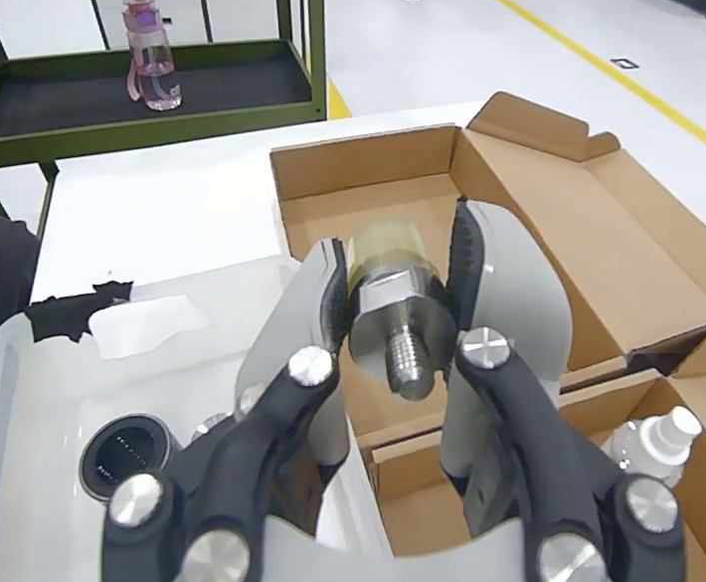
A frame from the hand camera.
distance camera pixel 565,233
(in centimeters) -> 41.8
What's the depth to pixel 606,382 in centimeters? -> 32.6
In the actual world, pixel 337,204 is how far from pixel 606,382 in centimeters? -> 32.9
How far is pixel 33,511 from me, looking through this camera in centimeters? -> 35.1
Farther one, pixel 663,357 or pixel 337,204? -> pixel 337,204
